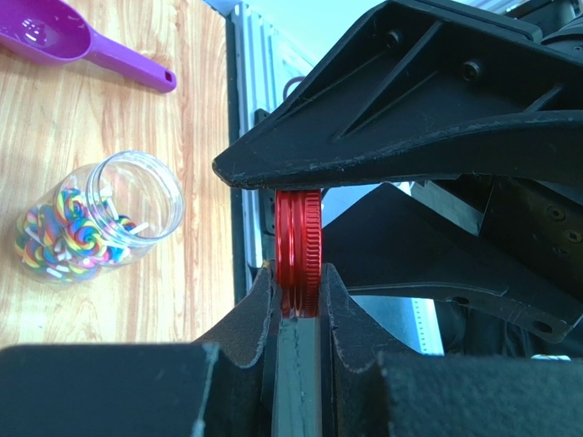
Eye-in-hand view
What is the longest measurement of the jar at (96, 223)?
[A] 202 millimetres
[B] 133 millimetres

B

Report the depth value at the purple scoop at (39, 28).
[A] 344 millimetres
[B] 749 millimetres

A

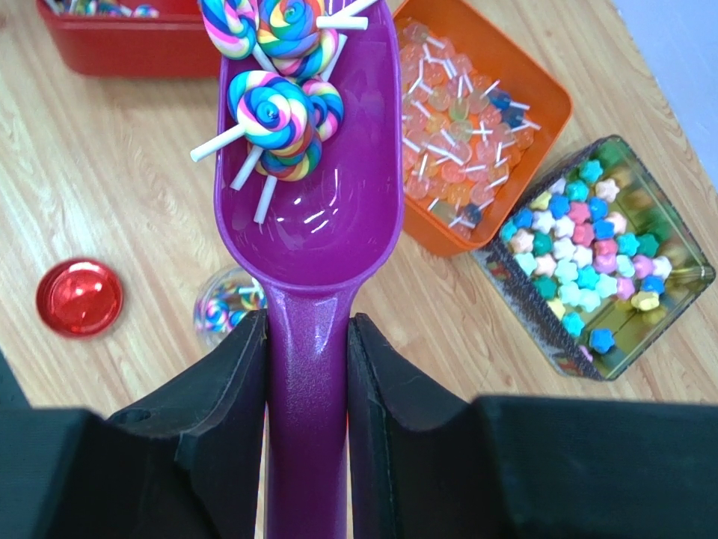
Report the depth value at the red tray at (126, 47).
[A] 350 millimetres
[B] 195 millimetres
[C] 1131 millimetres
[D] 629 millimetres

A

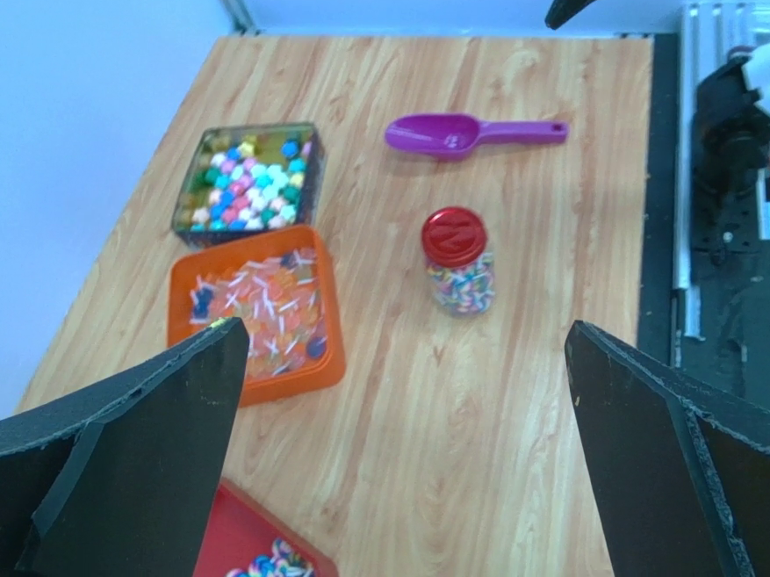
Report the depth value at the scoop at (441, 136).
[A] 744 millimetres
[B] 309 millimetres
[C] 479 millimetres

A

